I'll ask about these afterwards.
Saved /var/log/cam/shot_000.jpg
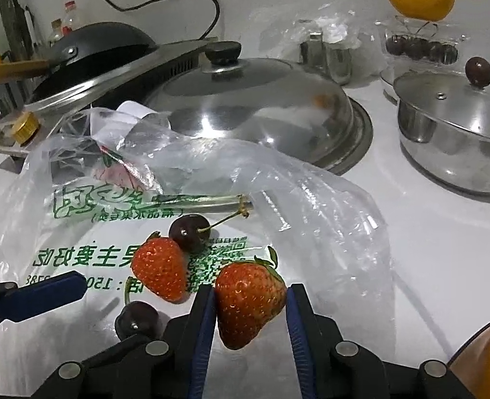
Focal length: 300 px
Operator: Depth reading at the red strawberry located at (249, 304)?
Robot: Roughly 4.4 in
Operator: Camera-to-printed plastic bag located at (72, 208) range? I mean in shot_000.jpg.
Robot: Roughly 9.8 in
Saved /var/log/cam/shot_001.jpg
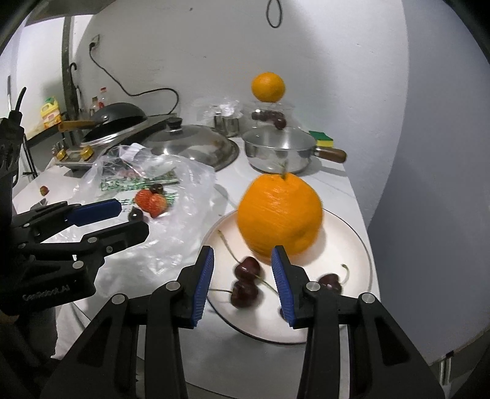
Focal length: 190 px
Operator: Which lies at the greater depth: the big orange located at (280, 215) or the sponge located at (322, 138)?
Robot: The sponge
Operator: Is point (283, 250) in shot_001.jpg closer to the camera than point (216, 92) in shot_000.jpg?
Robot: Yes
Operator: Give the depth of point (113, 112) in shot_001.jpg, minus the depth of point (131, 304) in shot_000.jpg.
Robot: 14.3 in
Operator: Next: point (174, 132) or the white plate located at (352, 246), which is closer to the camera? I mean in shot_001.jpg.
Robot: The white plate located at (352, 246)
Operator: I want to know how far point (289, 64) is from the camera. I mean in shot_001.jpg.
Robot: Roughly 19.3 in
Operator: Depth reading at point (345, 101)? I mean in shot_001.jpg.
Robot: Roughly 19.8 in
